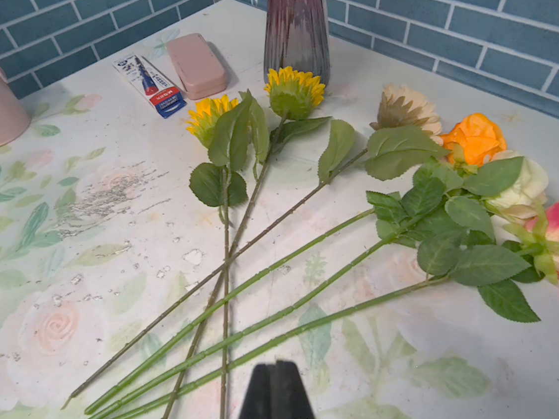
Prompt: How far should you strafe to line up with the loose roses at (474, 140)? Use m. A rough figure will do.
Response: 0.23 meters right

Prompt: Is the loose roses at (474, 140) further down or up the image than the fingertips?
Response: Up

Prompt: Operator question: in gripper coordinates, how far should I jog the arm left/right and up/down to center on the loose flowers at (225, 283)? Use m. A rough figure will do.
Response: 0.04 meters left; 0.14 meters down

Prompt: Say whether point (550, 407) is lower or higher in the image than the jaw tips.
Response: Lower

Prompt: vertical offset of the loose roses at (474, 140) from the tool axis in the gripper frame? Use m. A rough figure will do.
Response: 0.04 meters down

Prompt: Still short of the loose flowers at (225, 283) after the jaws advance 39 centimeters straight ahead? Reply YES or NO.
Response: NO

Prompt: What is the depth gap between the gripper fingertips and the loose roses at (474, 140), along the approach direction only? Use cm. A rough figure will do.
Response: Approximately 30 centimeters

